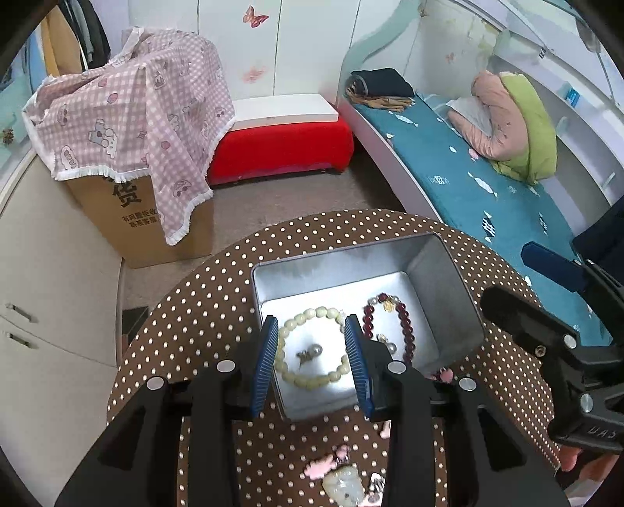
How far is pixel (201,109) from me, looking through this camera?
691 mm
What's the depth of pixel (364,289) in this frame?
218 mm
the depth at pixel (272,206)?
1207 mm
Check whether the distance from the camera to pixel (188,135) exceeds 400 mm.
Yep
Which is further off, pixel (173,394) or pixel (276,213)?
Pixel (276,213)
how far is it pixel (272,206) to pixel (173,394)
1201 mm
